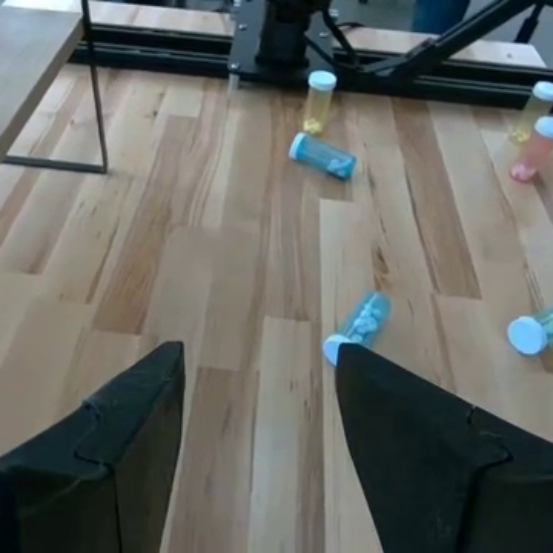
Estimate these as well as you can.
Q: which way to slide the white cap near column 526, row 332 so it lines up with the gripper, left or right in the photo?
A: left
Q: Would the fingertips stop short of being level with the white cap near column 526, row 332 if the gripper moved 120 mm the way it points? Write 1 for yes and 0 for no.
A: 1
